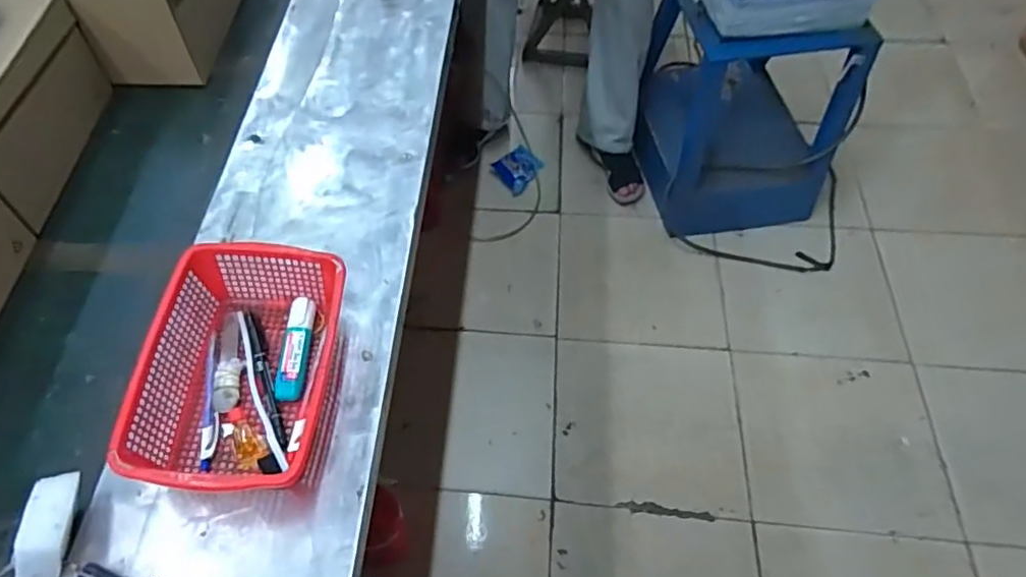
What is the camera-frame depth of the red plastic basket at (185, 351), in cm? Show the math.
Edge pixels: (225, 242), (225, 491)
Real size across the view ≈ 22.0 cm
Size in pixels = 491 - 242 = 249 px
Focal length ≈ 610 px
Distance = focal length · real size / size in pixels = 610 · 22.0 / 249 = 53.9 cm
